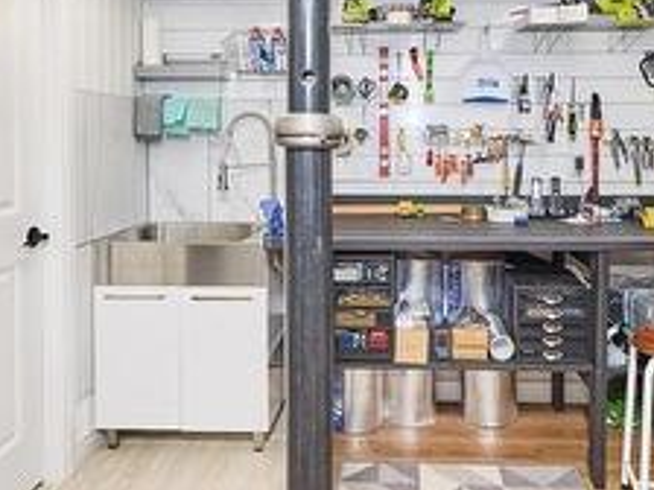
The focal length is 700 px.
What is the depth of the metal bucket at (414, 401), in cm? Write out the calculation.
Edges: (410, 368), (410, 428)
Real size parallel to the image plane ~ 31.0 cm
Size in the image = 428 - 368 = 60 px
Depth = focal length * real size / size in the image = 700 * 31.0 / 60 = 361.7 cm
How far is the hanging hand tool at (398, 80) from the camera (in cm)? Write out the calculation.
Edges: (402, 60), (391, 105)
Real size parallel to the image plane ~ 26.0 cm
Size in the image = sqrt((402 - 391)**2 + (105 - 60)**2) = 46 px
Depth = focal length * real size / size in the image = 700 * 26.0 / 46 = 395.7 cm
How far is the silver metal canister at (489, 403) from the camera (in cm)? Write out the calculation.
Edges: (489, 369), (489, 429)
Real size parallel to the image plane ~ 31.1 cm
Size in the image = 429 - 369 = 60 px
Depth = focal length * real size / size in the image = 700 * 31.1 / 60 = 362.8 cm
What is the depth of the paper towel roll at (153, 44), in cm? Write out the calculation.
Edges: (154, 16), (151, 65)
Real size parallel to the image plane ~ 27.1 cm
Size in the image = sqrt((154 - 151)**2 + (65 - 16)**2) = 49 px
Depth = focal length * real size / size in the image = 700 * 27.1 / 49 = 387.1 cm
